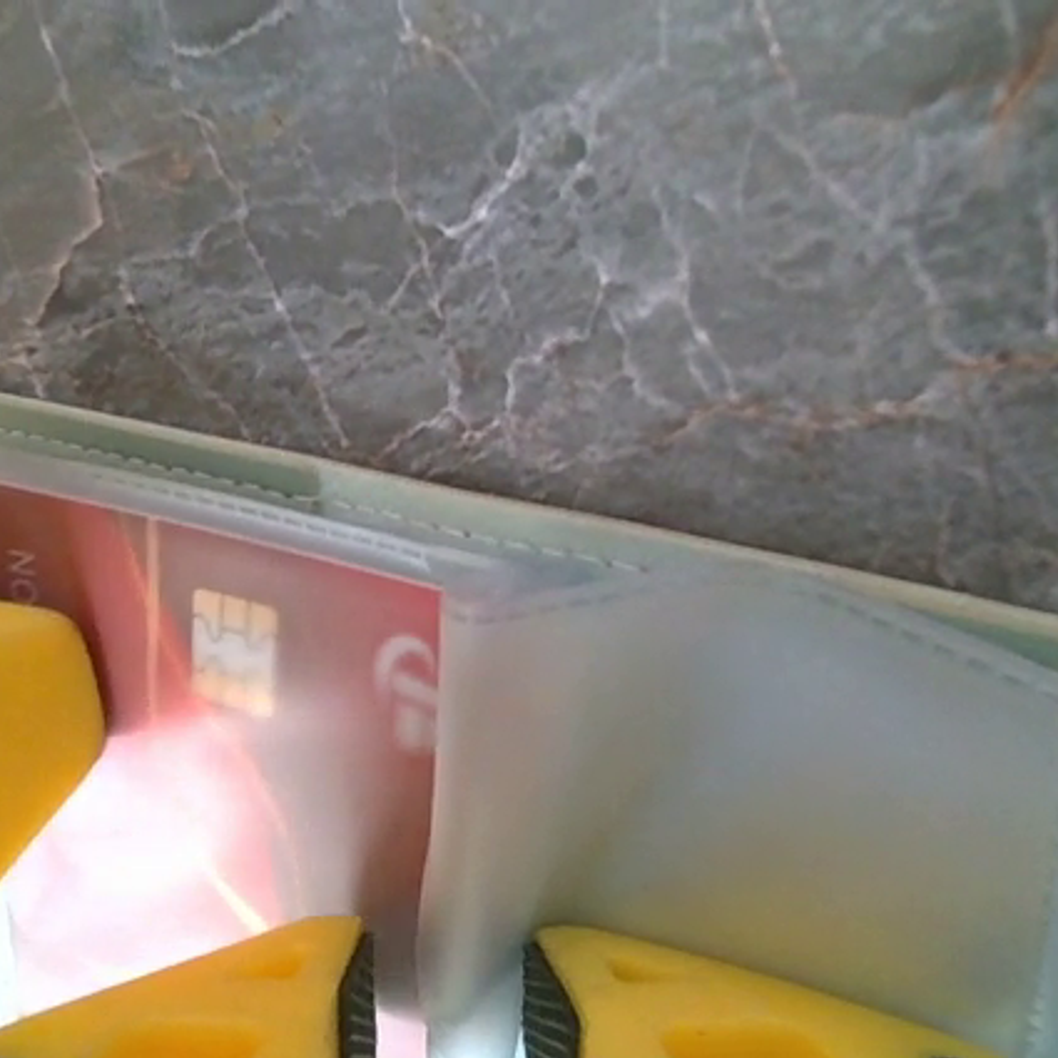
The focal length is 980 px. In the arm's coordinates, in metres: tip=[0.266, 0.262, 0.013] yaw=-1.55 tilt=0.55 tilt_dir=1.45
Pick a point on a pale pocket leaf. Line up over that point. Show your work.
Pale pocket leaf: at (777, 797)
Where the gripper would land: (464, 955)
Error right in the image ~ 0.027 m
Error up in the image ~ 0.026 m
Image right, in the arm's axes = (cos(yaw), sin(yaw)) = (cos(-1.55), sin(-1.55)) = (0.021, -1.000)
Image up, in the arm's axes = (-sin(yaw), cos(yaw)) = (1.000, 0.021)
Move = error right * image right + error up * image up = 0.027 * (0.021, -1.000) + 0.026 * (1.000, 0.021) = (0.027, -0.026) m
Target = tip + move = (0.266, 0.262) + (0.027, -0.026) = (0.293, 0.236) m
Length of the move = sqrt(0.027**2 + (-0.026)**2) = 0.037 m
Lined up before moving (within 0.02 m)? 0.037 >= 0.02, so no
